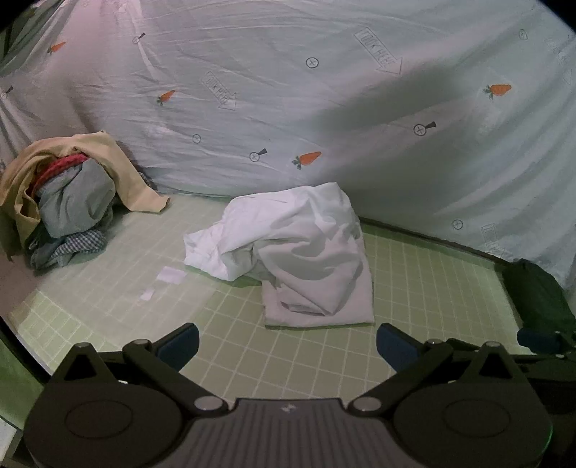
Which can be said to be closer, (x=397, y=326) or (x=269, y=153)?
(x=397, y=326)

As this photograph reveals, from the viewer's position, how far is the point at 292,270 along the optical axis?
46.7cm

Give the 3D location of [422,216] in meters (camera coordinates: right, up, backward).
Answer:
(0.344, 0.115, -0.621)

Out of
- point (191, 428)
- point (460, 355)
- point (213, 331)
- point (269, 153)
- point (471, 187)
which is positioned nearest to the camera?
point (191, 428)

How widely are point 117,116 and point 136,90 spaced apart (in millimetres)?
108

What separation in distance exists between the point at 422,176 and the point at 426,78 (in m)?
0.23

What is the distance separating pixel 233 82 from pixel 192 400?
707mm

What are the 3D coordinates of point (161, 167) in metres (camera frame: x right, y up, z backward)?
(-0.403, 0.294, -0.743)

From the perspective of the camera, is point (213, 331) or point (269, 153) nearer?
point (213, 331)

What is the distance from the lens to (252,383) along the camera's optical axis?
354 mm

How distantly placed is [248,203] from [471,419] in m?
0.58

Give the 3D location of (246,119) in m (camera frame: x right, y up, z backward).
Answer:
(-0.107, 0.359, -0.607)

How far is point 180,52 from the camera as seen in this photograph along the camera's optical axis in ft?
1.74

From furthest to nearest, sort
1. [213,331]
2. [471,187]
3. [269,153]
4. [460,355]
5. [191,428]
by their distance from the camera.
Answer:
[269,153], [471,187], [213,331], [460,355], [191,428]

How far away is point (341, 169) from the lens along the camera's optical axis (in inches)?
23.75

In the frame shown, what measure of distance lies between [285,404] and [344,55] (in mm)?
635

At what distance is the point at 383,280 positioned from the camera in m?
0.56

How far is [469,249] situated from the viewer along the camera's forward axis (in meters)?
0.67

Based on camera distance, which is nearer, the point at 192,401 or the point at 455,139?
the point at 192,401

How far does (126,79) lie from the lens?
580 millimetres

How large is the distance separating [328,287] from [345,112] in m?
0.39

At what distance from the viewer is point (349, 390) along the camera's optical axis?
0.36m

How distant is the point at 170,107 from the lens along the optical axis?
634 mm
